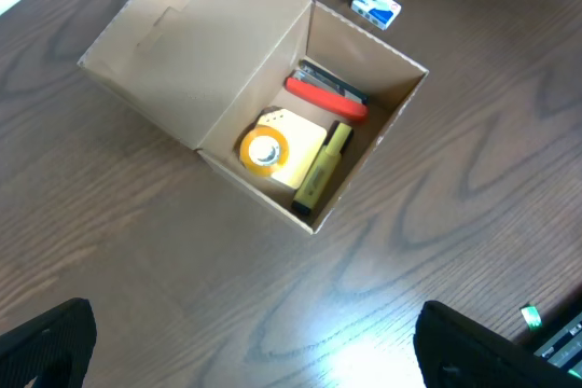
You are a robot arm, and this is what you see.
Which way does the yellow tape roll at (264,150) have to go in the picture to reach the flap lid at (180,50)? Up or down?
Up.
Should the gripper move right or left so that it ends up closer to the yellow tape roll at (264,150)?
Right.
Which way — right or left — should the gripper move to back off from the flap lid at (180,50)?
Right.
